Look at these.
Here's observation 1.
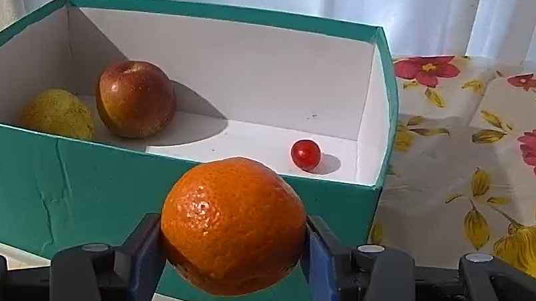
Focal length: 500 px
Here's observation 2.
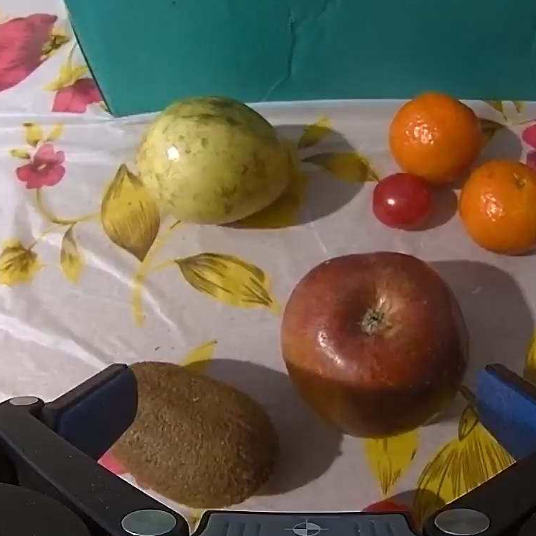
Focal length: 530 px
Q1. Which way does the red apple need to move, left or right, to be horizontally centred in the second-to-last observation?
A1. Right.

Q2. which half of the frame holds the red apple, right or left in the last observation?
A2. Right.

